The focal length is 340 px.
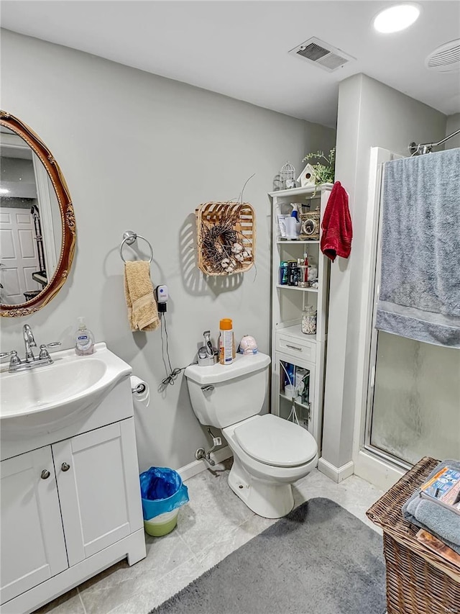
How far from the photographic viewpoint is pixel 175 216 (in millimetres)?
1850

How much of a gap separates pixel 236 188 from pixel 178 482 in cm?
169

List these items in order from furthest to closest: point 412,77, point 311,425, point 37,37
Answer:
point 311,425, point 412,77, point 37,37

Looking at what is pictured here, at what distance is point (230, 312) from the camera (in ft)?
7.13

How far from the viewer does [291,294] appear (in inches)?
95.7

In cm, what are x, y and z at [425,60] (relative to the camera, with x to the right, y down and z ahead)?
(91, -114, 157)

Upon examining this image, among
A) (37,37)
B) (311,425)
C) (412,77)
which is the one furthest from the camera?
(311,425)

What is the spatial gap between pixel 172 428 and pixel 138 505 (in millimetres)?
532

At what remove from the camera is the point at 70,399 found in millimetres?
1159

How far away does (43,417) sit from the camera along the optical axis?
1.13 meters

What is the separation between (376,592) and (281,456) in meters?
0.63

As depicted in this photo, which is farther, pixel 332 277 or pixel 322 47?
pixel 332 277

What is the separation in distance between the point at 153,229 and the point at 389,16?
51.6 inches

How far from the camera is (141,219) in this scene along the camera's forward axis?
1.74 m

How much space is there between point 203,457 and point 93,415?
1052 mm

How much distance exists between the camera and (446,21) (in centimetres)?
129

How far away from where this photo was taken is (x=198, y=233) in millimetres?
1876

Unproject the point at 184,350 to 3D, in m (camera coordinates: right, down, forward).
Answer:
(-0.27, 0.25, 1.99)

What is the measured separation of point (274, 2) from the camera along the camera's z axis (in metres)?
1.17

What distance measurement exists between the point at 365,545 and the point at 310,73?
233cm

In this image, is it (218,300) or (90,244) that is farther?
(218,300)

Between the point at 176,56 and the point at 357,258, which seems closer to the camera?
the point at 176,56

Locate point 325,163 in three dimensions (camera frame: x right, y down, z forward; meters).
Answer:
(0.71, -1.07, 2.53)
